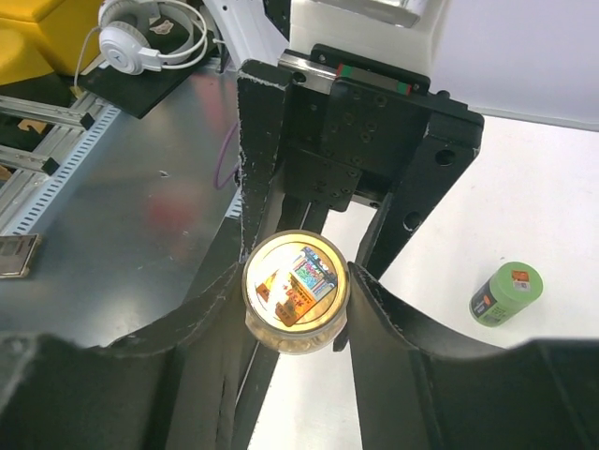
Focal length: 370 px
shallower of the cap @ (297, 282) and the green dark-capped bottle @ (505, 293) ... the cap
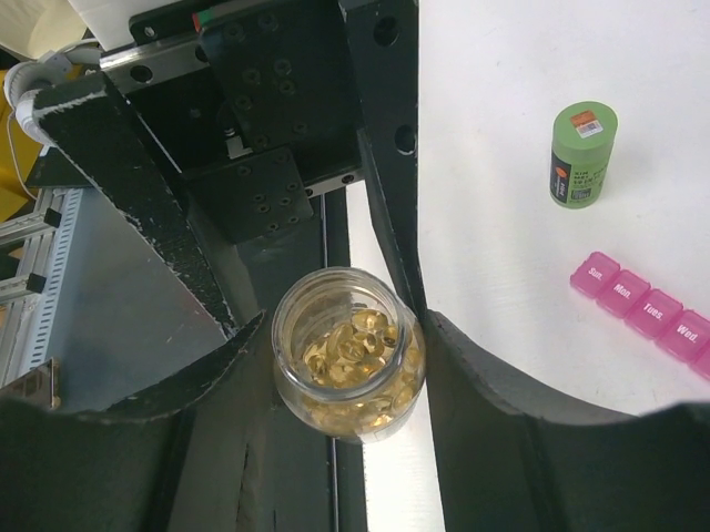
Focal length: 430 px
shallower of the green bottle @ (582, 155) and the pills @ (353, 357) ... the pills
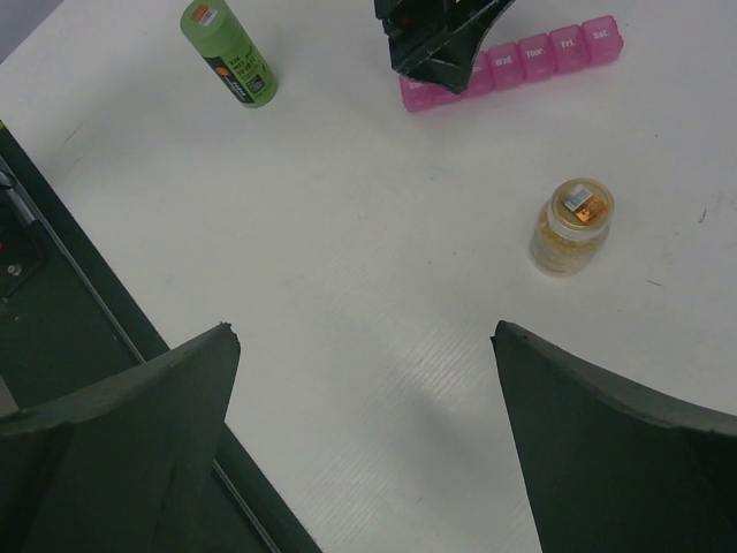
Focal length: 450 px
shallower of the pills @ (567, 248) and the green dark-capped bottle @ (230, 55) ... the pills
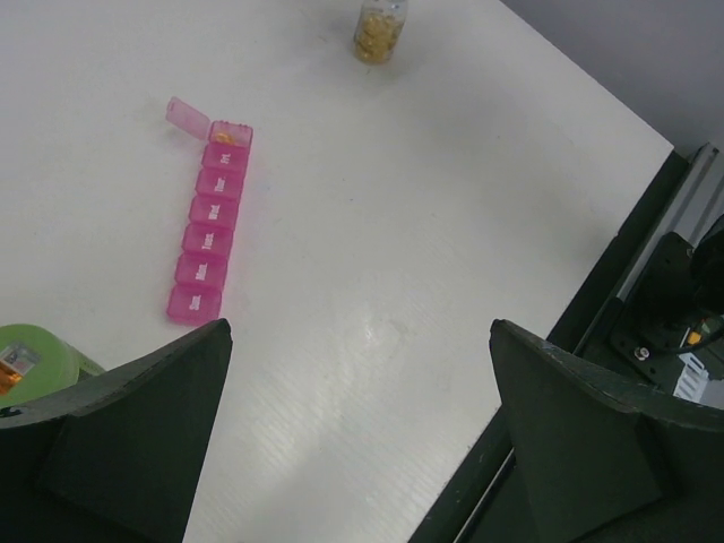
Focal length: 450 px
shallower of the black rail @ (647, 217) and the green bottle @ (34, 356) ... the green bottle
